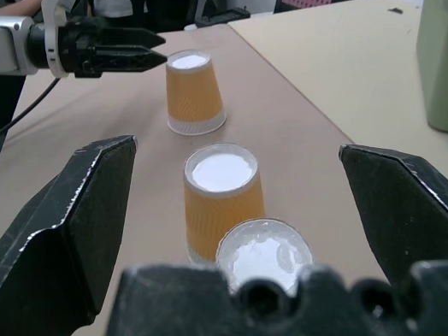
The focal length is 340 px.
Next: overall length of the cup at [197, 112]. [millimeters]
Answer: ~99 mm
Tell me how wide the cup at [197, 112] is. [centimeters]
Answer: ~6.2 cm
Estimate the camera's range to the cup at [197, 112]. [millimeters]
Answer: ~388 mm
